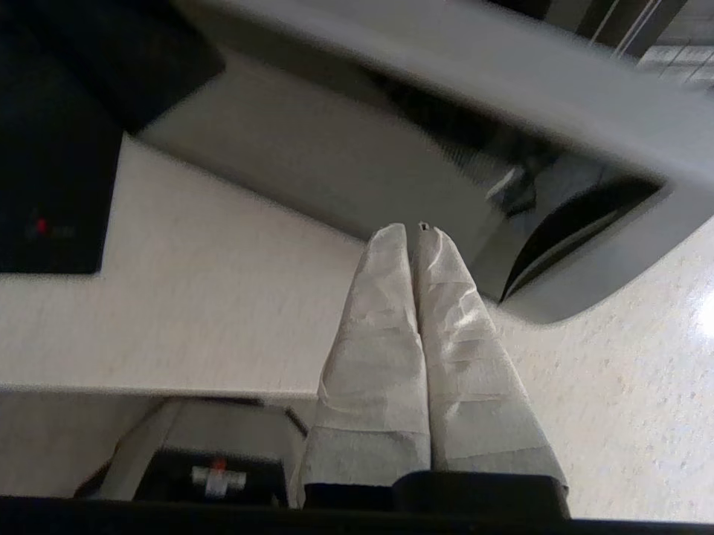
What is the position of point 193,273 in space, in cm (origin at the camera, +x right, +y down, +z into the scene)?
(-15.0, 0.6, 44.1)

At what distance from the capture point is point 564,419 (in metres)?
0.396

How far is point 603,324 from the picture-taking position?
415 mm

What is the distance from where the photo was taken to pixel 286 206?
0.444 meters

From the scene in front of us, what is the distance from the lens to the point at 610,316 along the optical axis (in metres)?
0.417

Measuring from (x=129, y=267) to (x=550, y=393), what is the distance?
0.392m

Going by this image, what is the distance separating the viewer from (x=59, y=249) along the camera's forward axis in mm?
453

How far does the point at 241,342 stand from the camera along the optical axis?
422mm

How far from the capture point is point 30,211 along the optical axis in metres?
0.465

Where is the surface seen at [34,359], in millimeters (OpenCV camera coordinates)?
(-286, 82, 424)

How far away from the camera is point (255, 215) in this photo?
0.455 metres

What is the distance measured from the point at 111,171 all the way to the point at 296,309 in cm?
23.4

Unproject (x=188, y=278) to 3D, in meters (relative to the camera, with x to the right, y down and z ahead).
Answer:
(-0.154, 0.010, 0.441)

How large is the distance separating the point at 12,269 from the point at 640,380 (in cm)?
57.6

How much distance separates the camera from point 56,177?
0.474 metres

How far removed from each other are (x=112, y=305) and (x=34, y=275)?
8.4 centimetres

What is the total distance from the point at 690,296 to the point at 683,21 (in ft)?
0.788

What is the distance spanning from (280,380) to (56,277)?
0.765 ft
